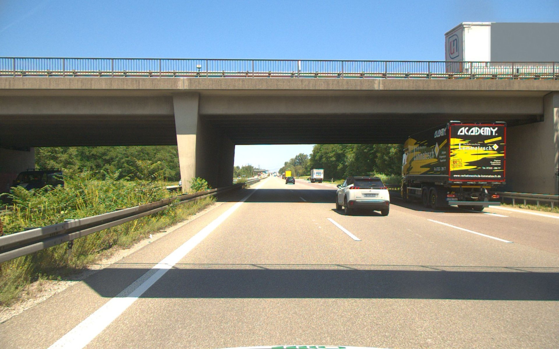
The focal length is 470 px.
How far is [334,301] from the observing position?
19.1ft

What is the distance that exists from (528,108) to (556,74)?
240 cm

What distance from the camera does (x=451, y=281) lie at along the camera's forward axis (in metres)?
7.05

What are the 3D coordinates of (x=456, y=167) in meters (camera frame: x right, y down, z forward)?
(7.33, -0.17, 19.98)

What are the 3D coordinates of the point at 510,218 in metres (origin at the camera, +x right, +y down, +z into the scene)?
(8.76, 1.74, 18.15)

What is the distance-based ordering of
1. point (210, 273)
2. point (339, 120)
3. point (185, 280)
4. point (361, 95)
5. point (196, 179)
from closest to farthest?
point (185, 280) < point (210, 273) < point (196, 179) < point (361, 95) < point (339, 120)

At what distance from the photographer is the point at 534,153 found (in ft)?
95.9

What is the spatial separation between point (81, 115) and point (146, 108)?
3.55m

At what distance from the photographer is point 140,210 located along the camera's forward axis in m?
11.3

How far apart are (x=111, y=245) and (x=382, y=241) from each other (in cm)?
611

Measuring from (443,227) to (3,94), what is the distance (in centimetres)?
2321

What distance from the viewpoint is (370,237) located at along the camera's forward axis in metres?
11.9

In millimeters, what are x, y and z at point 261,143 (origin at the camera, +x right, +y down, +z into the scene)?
(-2480, -2986, 51808)

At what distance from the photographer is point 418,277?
23.9 feet

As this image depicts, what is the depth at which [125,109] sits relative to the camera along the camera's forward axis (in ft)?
85.5

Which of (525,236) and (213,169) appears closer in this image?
(525,236)

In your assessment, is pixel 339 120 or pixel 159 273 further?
pixel 339 120

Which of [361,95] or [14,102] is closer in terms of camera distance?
[14,102]

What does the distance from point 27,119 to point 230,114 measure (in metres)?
12.4

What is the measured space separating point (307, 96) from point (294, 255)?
1871 centimetres

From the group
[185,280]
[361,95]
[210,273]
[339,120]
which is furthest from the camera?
[339,120]

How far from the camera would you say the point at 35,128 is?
1315 inches

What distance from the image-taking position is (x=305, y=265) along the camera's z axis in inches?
318
